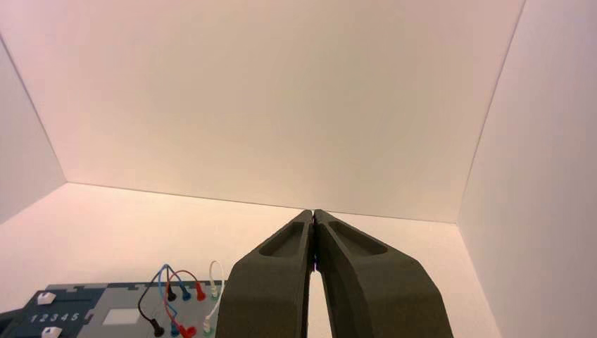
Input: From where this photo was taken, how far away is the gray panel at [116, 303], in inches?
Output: 17.9 inches.
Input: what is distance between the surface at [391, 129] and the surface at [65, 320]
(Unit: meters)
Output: 0.650 meters.
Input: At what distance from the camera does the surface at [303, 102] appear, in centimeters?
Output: 63.7 centimeters.
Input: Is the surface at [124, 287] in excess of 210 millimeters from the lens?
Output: Yes.
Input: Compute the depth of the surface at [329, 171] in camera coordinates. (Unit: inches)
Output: 27.9 inches.
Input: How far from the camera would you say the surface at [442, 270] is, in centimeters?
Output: 60.8 centimeters.
